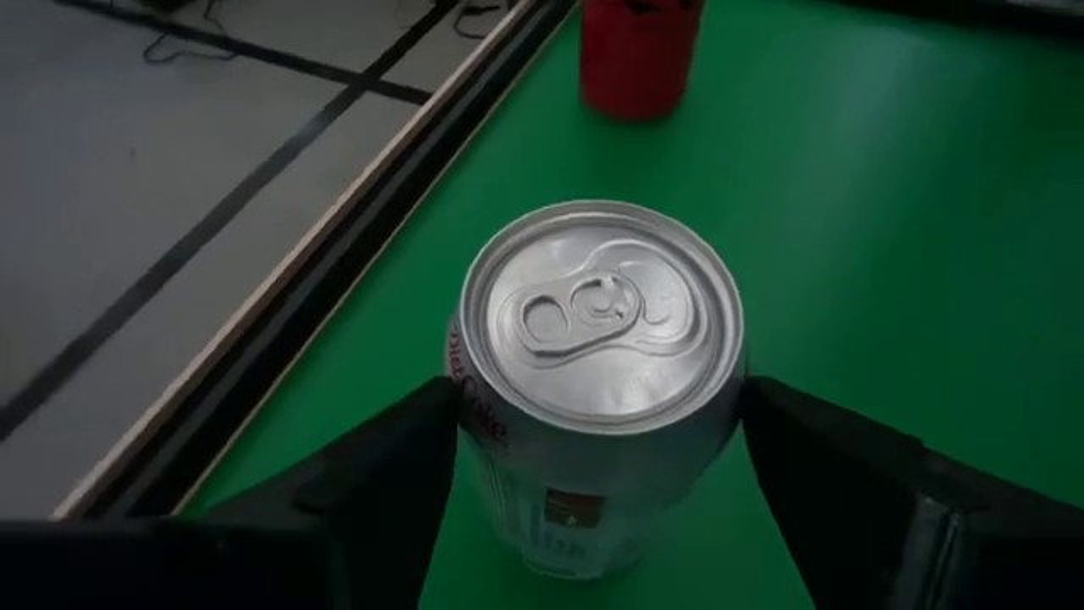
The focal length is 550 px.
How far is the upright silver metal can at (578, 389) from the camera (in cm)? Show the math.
Actual size ~ 5.0 cm
Opposite edges: (461, 389), (739, 389)
Size in the image = 739 - 461 = 278 px
Distance = focal length * actual size / size in the image = 550 * 5.0 / 278 = 9.9 cm
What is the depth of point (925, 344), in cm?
22.8
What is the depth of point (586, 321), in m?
0.100
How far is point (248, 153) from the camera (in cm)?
156.6
